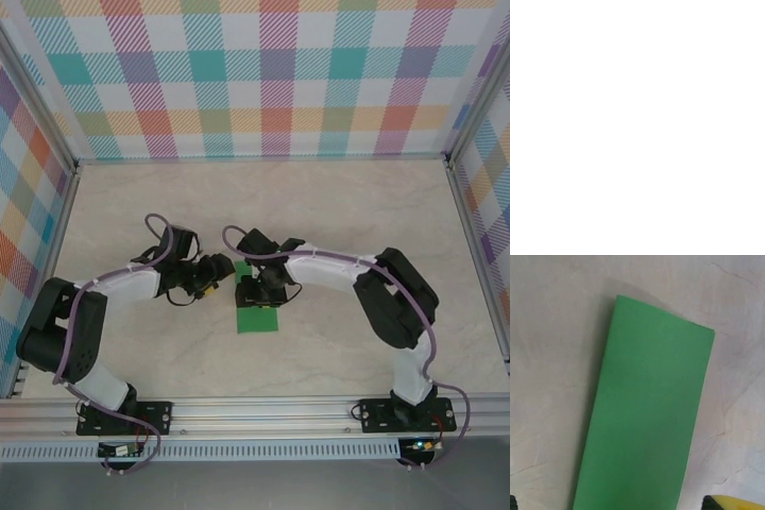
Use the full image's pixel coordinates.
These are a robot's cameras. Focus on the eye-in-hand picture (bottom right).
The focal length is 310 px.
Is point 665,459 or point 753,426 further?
point 753,426

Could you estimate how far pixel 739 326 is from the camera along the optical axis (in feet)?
0.736

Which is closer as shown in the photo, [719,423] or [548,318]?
[548,318]

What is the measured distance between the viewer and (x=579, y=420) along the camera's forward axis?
134 millimetres

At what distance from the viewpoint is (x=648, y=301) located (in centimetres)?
15.0

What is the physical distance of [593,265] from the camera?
0.121m

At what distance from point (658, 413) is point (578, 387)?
6.1 cm

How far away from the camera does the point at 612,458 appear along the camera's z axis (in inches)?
6.05

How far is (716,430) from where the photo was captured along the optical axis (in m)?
0.238

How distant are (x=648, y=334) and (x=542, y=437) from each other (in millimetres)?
70

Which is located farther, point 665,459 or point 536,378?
point 665,459

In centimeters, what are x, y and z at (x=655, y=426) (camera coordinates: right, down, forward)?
(1.0, 2.5, 17.5)

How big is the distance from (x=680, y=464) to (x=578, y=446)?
9.0 centimetres

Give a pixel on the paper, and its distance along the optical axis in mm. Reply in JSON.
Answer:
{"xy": [646, 433], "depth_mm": 170}

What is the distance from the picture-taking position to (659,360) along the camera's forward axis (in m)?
0.163

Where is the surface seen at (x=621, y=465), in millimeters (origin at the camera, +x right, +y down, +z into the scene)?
(-8, 44, 161)

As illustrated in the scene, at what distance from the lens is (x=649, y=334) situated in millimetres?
153
